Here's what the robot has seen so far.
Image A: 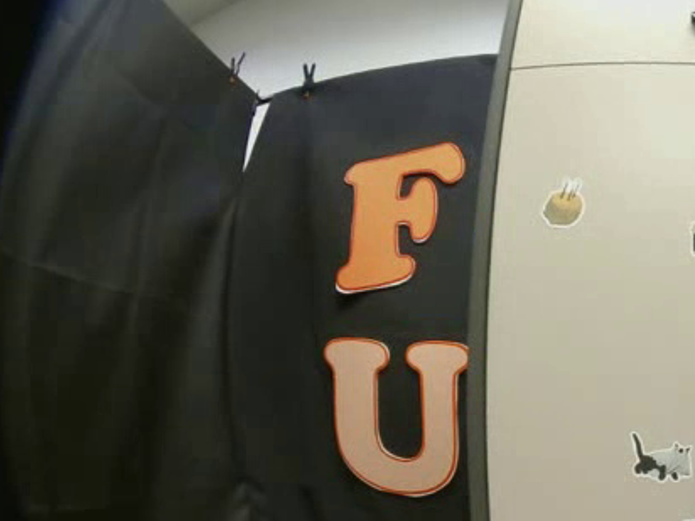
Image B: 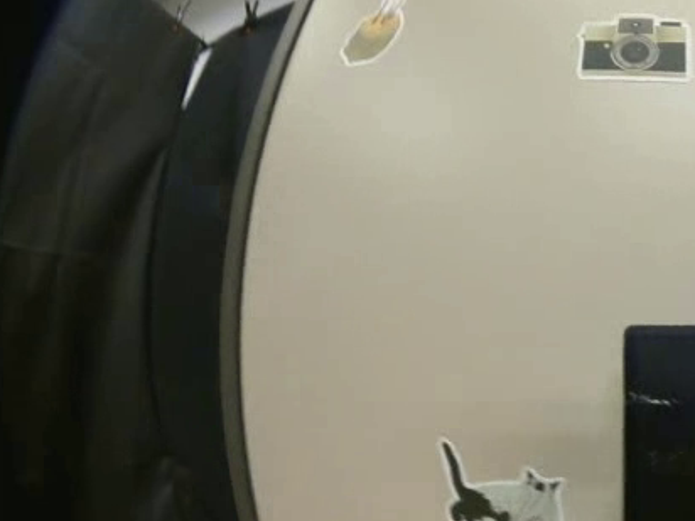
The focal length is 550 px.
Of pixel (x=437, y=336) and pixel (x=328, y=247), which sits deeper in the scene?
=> Pixel (x=328, y=247)
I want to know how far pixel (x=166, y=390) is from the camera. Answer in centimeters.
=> 87.1 centimeters
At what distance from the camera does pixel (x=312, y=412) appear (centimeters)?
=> 23.2 centimeters
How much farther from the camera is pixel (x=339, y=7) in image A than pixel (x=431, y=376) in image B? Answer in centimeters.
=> 185.7 centimeters
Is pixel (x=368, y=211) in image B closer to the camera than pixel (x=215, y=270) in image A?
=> Yes
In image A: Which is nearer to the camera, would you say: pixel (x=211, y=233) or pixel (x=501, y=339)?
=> Pixel (x=501, y=339)
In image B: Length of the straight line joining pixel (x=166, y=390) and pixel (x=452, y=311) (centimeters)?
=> 79.1 centimeters
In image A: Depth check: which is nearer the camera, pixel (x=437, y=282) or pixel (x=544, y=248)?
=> Pixel (x=544, y=248)
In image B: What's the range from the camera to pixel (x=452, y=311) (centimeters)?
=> 20.4 centimeters
